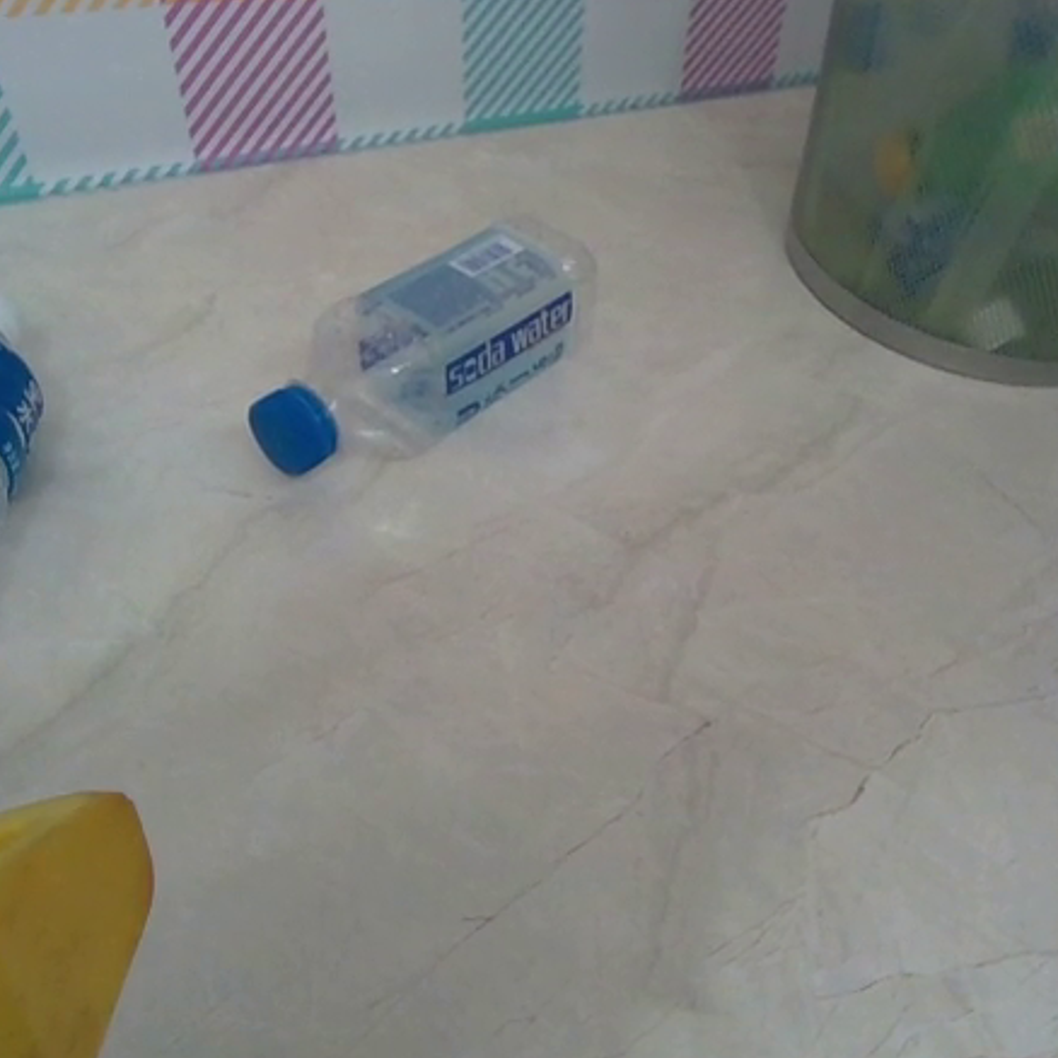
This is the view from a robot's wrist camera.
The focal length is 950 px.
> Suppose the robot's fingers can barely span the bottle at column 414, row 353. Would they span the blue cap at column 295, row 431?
yes
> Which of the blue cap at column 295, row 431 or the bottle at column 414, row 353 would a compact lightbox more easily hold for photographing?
the blue cap
